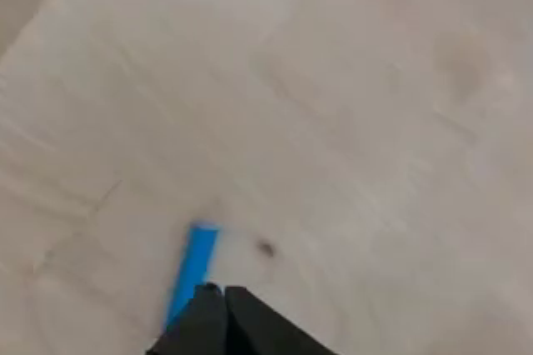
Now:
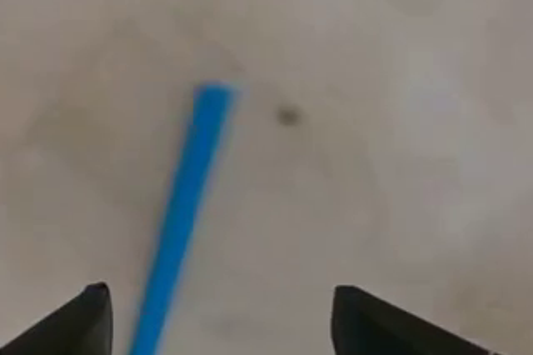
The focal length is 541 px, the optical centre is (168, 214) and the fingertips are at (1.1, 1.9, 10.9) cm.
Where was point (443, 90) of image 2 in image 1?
[396, 227]
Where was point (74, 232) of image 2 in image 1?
[82, 343]
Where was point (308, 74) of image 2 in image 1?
[282, 214]
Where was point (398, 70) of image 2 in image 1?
[357, 211]
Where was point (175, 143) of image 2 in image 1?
[171, 270]
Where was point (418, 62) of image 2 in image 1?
[374, 205]
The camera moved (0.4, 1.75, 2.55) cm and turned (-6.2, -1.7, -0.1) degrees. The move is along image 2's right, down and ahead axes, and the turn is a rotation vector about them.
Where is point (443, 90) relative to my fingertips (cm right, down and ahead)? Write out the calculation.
In image 1: (396, 227)
Lens distortion: small
Without the rotation = (396, 227) rotated by (6.2, 1.7, 0.1) degrees = (416, 169)
Disparity in y = 169 - 90 = 79 px
Pixels from centre = 169 - 214 = -45 px
Depth = (focal length × move down - pixels from centre × move ahead) / disparity = (541 × 1.75 - (-45) × 2.55) / 79 = (946.75 - (-114.75)) / 79 = 1061.5 / 79 = 13.4 cm
Right of the camera = (x - centre x) × depth / focal length = (443 - 168) × 13.4 / 541 = 6.8 cm
Down from the camera = (y - centre y) × depth / focal length = (90 - 214) × 13.4 / 541 = -3.1 cm
From the fingertips = (right, down, depth) - fingertips = (6.8, -3.1, 13.4) - (1.1, 1.9, 10.9) = (5.7, -5.0, 2.5) cm
Between the fingers? no
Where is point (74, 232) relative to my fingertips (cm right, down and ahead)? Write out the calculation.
In image 1: (82, 343)
Lens distortion: small
Without the rotation = (82, 343) rotated by (6.2, 1.7, 0.1) degrees = (100, 282)
Disparity in y = 282 - 232 = 50 px
Pixels from centre = 282 - 214 = 68 px
Depth = (focal length × move down - pixels from centre × move ahead) / disparity = (541 × 1.75 - 68 × 2.55) / 50 = (946.75 - 173.4) / 50 = 773.35 / 50 = 15.5 cm
Right of the camera = (x - centre x) × depth / focal length = (74 - 168) × 15.5 / 541 = -2.7 cm
Down from the camera = (y - centre y) × depth / focal length = (232 - 214) × 15.5 / 541 = 0.5 cm
From the fingertips = (right, down, depth) - fingertips = (-2.7, 0.5, 15.5) - (1.1, 1.9, 10.9) = (-3.8, -1.4, 4.6) cm
Between the fingers? no
